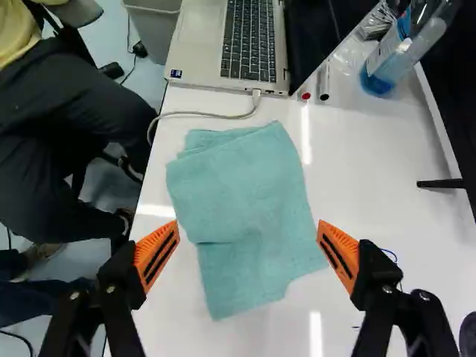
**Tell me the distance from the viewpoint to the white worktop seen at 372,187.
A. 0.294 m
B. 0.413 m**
A

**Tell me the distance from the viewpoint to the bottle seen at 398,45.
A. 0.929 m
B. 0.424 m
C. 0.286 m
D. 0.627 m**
C

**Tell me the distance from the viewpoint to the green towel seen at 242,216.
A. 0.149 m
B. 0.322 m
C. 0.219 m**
C

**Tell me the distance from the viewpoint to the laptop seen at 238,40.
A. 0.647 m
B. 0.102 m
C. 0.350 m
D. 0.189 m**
C

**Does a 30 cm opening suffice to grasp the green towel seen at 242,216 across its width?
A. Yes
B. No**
A

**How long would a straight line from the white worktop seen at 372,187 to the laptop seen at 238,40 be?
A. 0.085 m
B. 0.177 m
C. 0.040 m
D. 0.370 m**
D

